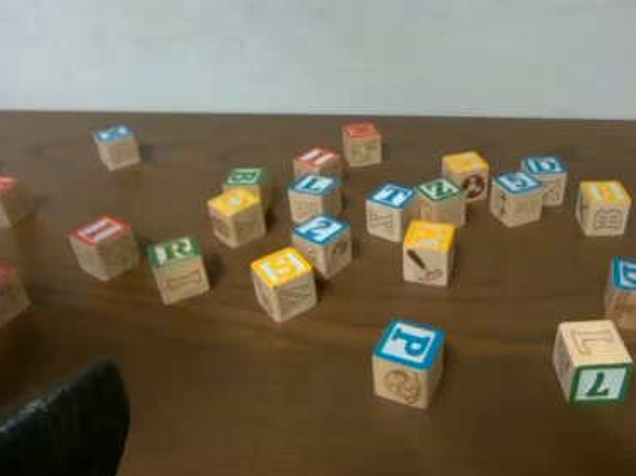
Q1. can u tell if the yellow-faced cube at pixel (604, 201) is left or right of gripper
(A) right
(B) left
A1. A

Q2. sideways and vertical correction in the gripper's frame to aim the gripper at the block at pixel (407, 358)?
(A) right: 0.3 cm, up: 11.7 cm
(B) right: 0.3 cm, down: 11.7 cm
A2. B

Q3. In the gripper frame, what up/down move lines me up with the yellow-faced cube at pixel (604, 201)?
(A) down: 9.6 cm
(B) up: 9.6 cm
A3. A

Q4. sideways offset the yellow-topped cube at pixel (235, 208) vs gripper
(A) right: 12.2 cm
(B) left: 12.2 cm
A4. B

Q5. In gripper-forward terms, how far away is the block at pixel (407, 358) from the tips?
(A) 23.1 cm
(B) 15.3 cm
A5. B

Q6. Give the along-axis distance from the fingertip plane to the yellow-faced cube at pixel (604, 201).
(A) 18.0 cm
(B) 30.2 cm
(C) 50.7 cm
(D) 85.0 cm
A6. B

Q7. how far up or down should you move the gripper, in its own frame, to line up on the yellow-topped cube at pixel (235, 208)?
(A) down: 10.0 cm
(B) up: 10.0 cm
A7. A

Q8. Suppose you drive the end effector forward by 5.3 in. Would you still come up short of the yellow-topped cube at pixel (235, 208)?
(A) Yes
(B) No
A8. A

